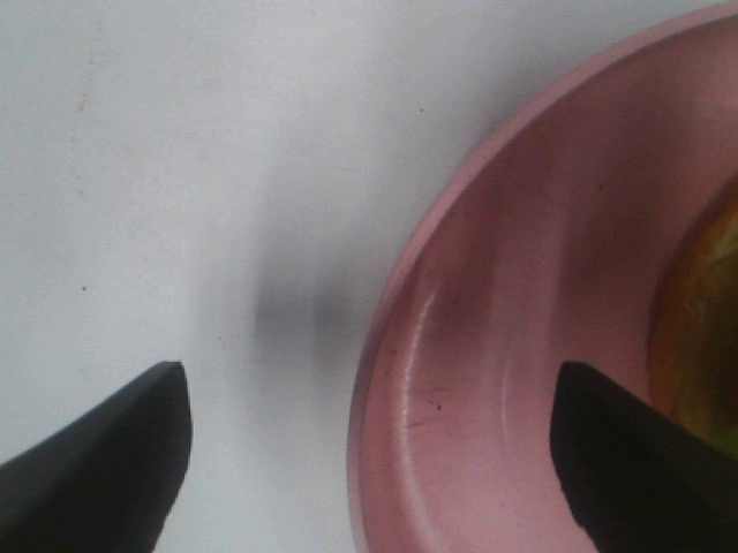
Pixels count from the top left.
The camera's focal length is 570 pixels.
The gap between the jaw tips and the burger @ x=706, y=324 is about 9.1 cm.
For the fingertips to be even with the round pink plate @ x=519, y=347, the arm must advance 3.7 cm.
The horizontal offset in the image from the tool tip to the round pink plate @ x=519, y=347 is 4.2 cm to the right.
